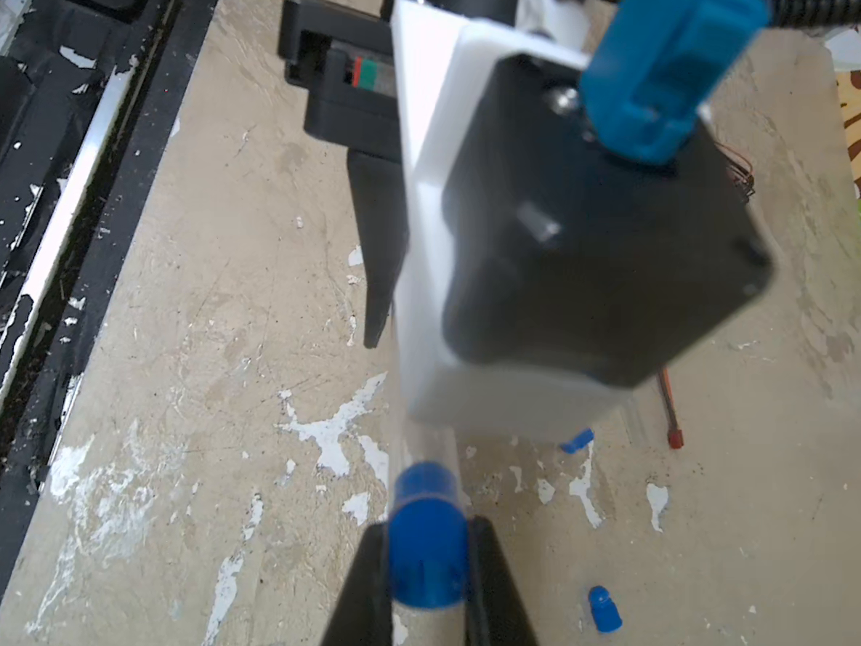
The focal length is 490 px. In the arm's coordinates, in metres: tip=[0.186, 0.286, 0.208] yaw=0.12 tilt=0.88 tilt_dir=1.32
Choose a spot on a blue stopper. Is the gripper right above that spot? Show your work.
Blue stopper: at (428, 572)
Where the gripper would land: (423, 552)
Gap right in the picture ≈ -0.004 m
Gap up in the picture ≈ -0.001 m
Picture right, in the arm's axes = (cos(yaw), sin(yaw)) = (cos(0.12), sin(0.12)) = (0.993, 0.120)
Picture up, in the arm's axes = (-sin(yaw), cos(yaw)) = (-0.120, 0.993)
Move = gap right * picture right + gap up * picture up = -0.004 * (0.993, 0.120) + (-0.001) * (-0.120, 0.993) = (-0.004, -0.001) m
New position = tip + move = (0.186, 0.286) + (-0.004, -0.001) = (0.182, 0.285) m
Length of the move = sqrt((-0.004)^2 + (-0.001)^2) = 0.004 m
Lined up (within 0.02 m)? 0.004 < 0.02, so yes
